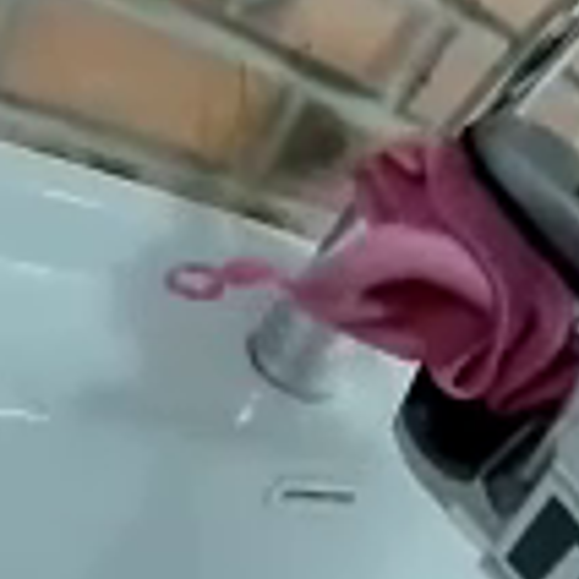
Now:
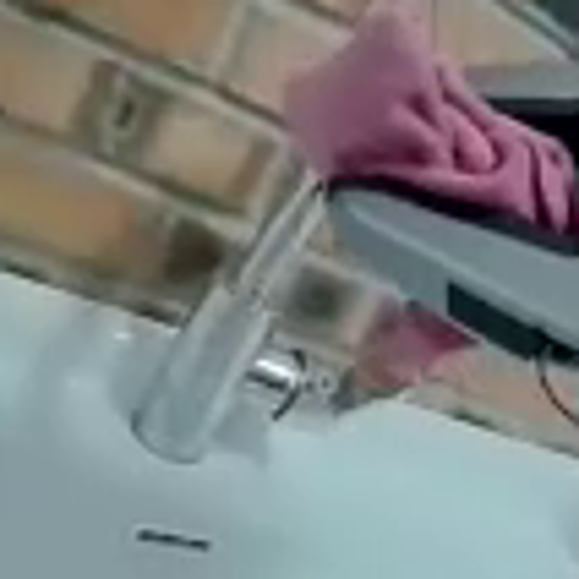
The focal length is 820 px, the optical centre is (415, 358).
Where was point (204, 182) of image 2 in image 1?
[343, 57]
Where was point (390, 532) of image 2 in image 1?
hidden
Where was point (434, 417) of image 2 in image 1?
hidden
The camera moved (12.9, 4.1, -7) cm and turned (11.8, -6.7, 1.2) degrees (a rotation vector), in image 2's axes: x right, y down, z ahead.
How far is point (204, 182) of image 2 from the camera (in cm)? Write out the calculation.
In image 1: (343, 57)
Lens distortion: too large to triangulate
Estimated depth ~ 45.9 cm
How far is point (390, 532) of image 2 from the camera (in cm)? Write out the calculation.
In image 1: hidden, so can't triangulate
Estimated depth ~ 53.0 cm
